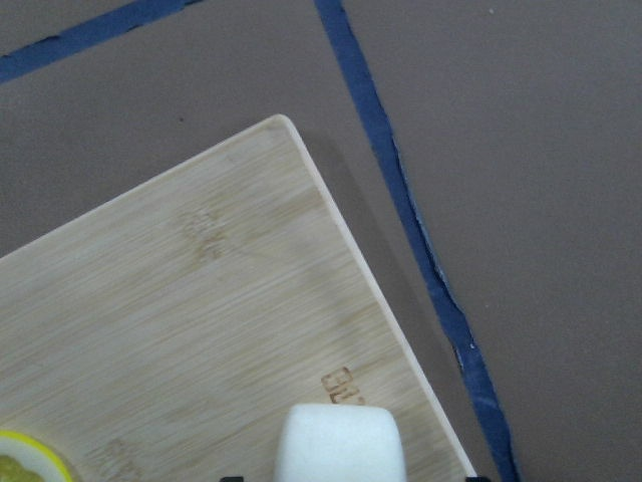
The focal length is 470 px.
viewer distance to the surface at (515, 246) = 0.169m
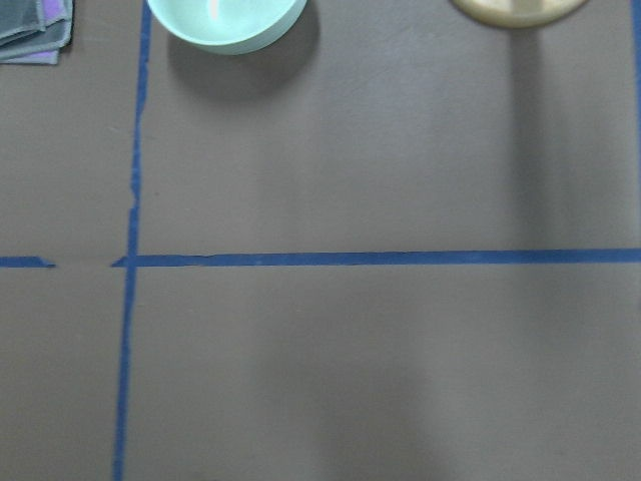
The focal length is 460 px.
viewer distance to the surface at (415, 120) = 0.364m
